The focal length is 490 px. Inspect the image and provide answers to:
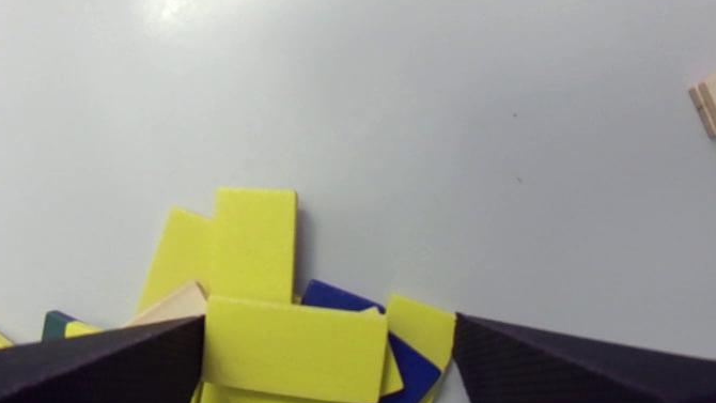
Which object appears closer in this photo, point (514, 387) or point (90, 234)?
point (514, 387)

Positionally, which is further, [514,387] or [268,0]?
[268,0]

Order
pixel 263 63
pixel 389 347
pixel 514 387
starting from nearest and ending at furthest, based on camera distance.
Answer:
pixel 514 387 < pixel 389 347 < pixel 263 63

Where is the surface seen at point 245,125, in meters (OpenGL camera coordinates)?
(-0.032, 0.021, -0.134)

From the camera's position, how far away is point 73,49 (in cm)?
13.5

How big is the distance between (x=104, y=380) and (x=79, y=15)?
0.420 feet

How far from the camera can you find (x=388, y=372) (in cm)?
11.2

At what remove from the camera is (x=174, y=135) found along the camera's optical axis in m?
0.13

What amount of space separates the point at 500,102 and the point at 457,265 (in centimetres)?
4.9

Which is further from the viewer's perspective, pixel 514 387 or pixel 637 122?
pixel 637 122

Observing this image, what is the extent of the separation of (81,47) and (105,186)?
49 millimetres

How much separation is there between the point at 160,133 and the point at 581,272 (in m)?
0.13

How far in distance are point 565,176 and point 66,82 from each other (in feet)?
0.52

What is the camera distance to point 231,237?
11.9 centimetres

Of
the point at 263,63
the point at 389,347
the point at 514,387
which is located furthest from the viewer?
the point at 263,63

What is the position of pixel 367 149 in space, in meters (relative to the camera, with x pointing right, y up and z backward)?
(0.003, 0.014, -0.134)

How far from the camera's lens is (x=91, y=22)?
0.14 metres

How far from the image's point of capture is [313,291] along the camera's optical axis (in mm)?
125

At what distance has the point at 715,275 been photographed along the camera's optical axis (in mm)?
134

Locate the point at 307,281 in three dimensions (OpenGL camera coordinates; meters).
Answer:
(-0.014, -0.022, -0.130)

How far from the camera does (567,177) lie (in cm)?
13.5

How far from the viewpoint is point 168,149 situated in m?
0.13

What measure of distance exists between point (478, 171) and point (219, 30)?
0.09 meters
